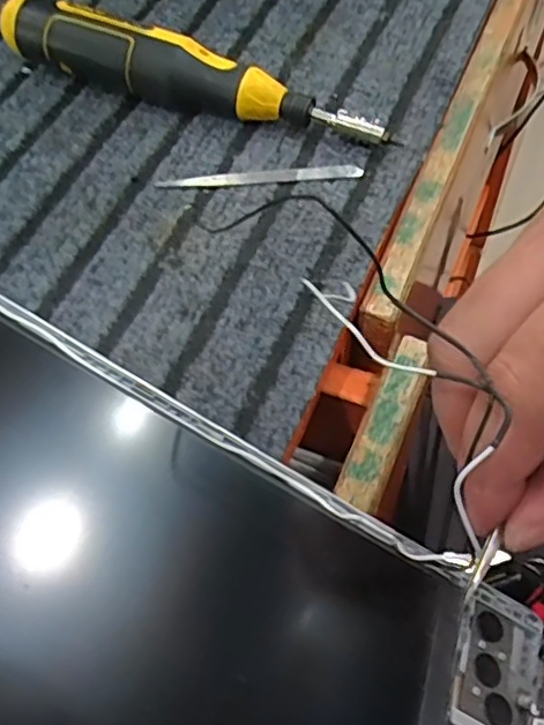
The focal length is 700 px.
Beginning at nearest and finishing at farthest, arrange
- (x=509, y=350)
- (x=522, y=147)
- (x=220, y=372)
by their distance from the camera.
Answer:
(x=509, y=350), (x=220, y=372), (x=522, y=147)

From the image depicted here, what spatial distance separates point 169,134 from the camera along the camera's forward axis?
36.9cm

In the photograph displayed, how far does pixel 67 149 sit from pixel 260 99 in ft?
0.34

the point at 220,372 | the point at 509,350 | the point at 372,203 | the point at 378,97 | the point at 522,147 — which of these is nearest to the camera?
the point at 509,350

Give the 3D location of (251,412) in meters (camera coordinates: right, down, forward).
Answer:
(-0.008, 0.020, 0.282)

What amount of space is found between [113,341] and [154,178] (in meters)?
0.10

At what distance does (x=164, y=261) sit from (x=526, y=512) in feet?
0.67

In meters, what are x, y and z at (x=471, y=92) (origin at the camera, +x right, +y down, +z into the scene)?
(0.110, -0.148, 0.376)

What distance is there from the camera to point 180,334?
303mm

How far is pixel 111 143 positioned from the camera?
36.9 cm

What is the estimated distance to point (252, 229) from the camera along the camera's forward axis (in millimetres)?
332

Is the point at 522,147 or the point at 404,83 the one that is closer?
the point at 404,83

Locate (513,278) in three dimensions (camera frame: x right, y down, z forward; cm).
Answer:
(5.9, -2.1, 16.8)

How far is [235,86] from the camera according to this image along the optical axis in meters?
0.36

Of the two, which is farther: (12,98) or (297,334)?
(12,98)

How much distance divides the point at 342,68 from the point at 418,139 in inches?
2.74

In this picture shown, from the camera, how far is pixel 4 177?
358 millimetres

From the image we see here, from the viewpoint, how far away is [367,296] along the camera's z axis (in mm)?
311

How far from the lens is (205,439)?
0.17 metres

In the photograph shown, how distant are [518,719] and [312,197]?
244mm

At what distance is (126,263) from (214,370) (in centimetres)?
7.3

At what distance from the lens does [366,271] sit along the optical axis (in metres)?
0.32

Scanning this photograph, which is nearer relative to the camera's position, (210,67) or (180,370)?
(180,370)
